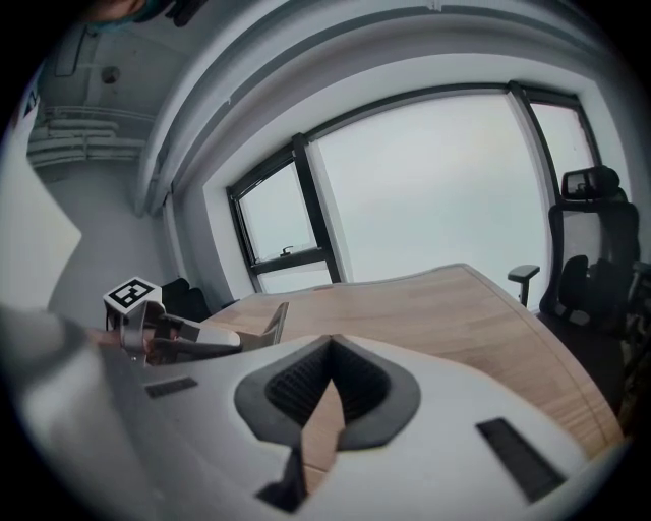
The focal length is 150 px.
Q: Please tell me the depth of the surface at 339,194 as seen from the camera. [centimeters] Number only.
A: 104.0
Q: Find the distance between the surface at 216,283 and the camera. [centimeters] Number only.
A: 131.8
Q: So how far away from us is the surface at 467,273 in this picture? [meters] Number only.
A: 0.461
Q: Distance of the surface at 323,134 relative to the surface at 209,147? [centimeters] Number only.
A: 98.0
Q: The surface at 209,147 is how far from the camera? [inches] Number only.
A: 36.6
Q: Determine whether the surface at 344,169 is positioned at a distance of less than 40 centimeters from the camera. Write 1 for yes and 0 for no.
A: 0
